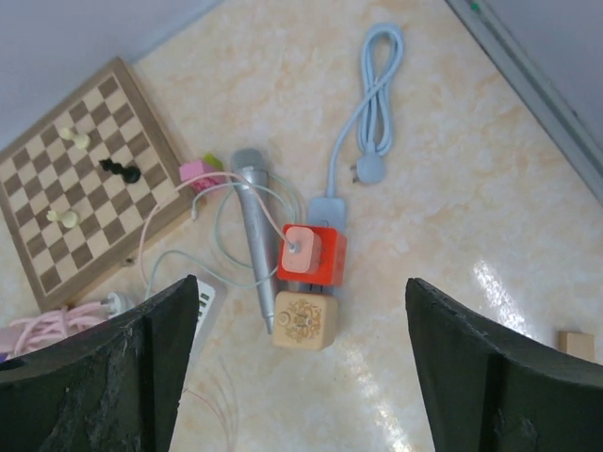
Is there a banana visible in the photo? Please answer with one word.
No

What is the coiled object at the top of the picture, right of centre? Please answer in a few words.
A light blue cable

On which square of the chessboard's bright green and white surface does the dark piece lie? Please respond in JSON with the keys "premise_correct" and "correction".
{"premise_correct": false, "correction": "The chessboard is not bright green and white; its squares are brown and a lighter beige."}

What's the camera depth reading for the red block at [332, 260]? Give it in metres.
About 0.419 meters.

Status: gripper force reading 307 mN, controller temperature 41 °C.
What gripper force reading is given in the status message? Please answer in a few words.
307 mN

